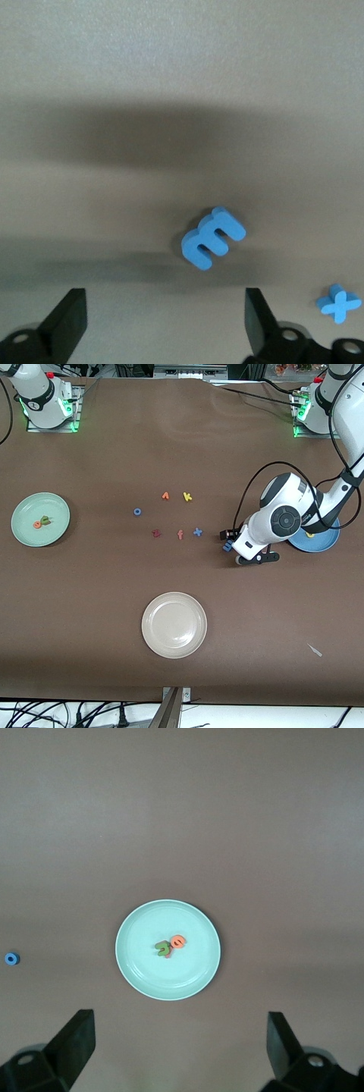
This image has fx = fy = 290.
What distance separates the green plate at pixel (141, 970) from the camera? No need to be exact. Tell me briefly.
Along the camera's viewing axis, the green plate at pixel (141, 970) is 23 inches out.

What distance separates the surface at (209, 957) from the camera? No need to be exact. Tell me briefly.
Along the camera's viewing axis, the surface at (209, 957) is 22 inches out.

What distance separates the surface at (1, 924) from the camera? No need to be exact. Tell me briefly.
Along the camera's viewing axis, the surface at (1, 924) is 24 inches out.

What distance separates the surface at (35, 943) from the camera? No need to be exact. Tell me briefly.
Along the camera's viewing axis, the surface at (35, 943) is 24 inches out.

